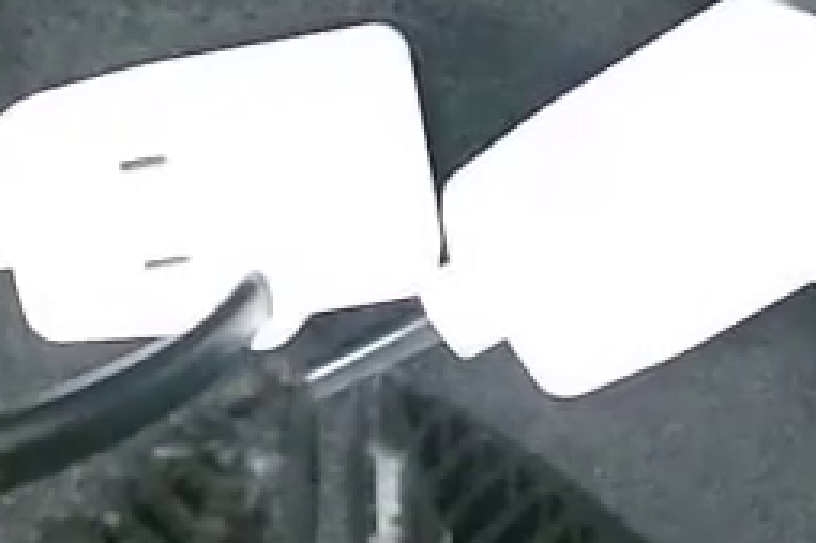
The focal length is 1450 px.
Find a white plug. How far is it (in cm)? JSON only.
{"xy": [685, 229], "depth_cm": 16.1}
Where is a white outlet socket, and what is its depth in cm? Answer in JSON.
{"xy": [207, 223], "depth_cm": 16.5}
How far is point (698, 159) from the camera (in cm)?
16.1
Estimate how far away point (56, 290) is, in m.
0.169
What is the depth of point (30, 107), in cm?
17.3
